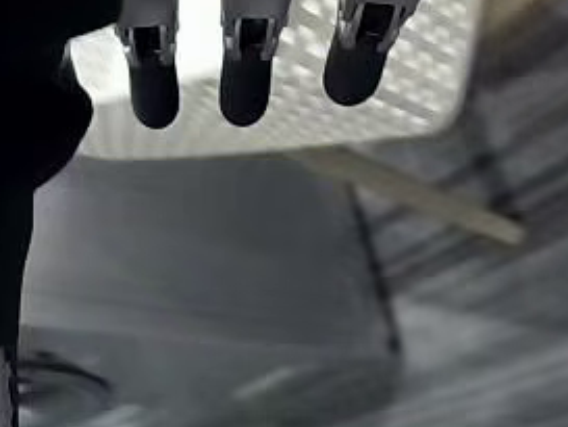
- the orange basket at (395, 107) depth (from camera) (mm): not in the image
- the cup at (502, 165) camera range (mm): cup not visible
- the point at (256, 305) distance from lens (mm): 615
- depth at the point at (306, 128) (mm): 414
